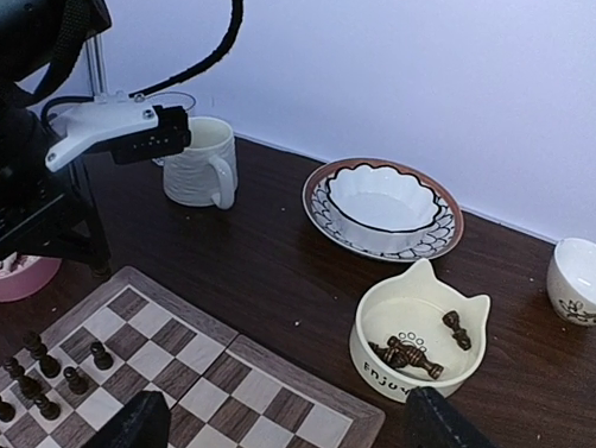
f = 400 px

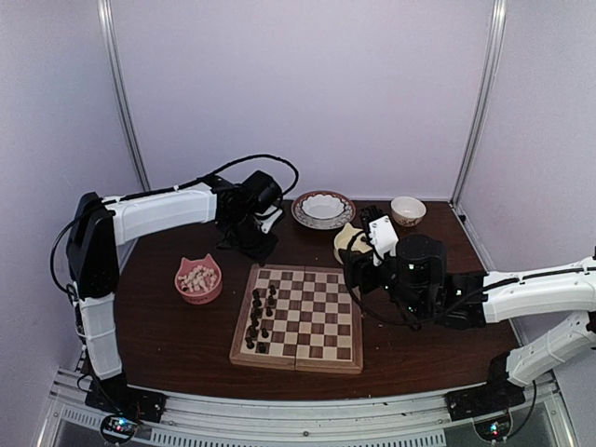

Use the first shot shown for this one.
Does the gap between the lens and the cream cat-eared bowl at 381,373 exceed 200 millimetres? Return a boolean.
True

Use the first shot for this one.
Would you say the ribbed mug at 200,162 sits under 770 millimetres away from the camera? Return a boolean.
True

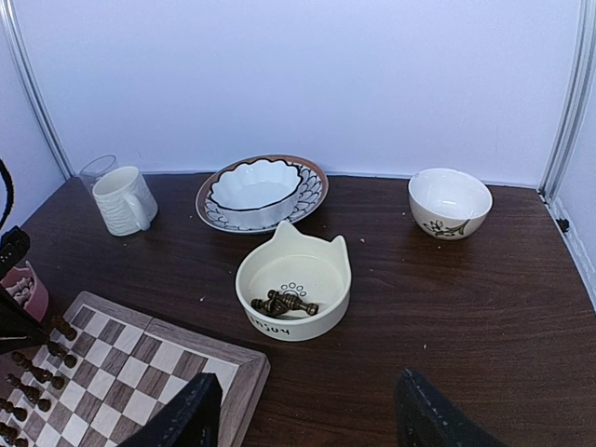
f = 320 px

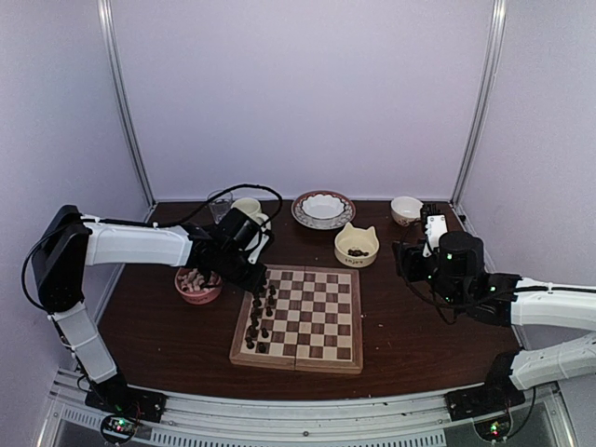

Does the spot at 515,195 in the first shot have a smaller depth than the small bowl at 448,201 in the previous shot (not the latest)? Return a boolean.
False

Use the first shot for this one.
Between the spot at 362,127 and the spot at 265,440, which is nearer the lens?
The spot at 265,440

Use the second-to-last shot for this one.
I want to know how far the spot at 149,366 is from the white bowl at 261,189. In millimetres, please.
323 millimetres

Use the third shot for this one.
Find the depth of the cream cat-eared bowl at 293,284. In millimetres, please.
367 millimetres

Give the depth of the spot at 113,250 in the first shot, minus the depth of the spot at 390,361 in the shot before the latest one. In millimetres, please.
143 millimetres

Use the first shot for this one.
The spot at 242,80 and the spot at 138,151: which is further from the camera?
The spot at 242,80

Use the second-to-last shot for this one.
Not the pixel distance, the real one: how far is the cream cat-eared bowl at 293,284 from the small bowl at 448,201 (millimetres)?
257 millimetres

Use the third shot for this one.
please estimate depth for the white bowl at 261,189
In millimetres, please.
511 millimetres

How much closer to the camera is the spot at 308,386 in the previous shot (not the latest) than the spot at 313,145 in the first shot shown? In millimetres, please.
368 millimetres

